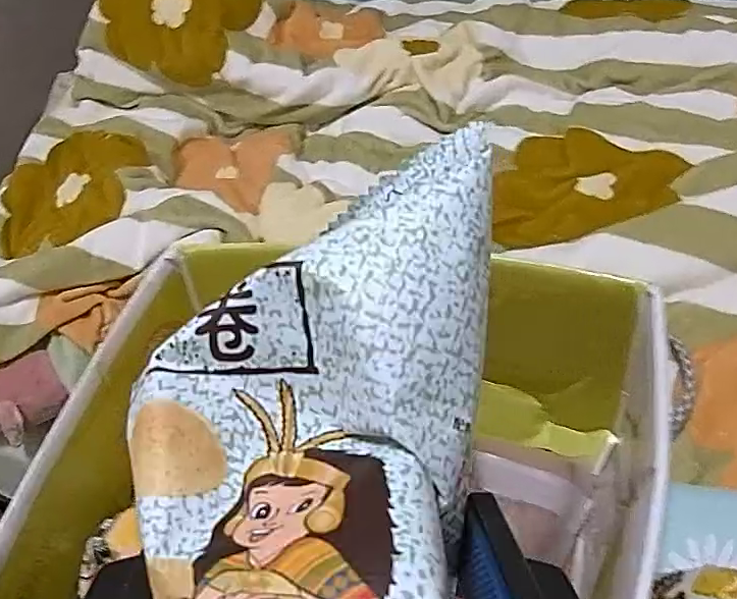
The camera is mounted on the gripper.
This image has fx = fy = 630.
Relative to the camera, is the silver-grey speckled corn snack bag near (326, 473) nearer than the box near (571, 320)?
Yes.
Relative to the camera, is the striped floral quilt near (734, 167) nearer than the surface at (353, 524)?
No.
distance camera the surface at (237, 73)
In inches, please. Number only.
38.8
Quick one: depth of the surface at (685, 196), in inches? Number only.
25.5
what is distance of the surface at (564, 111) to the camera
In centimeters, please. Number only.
83.5
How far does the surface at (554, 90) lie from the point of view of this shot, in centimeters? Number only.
87.6
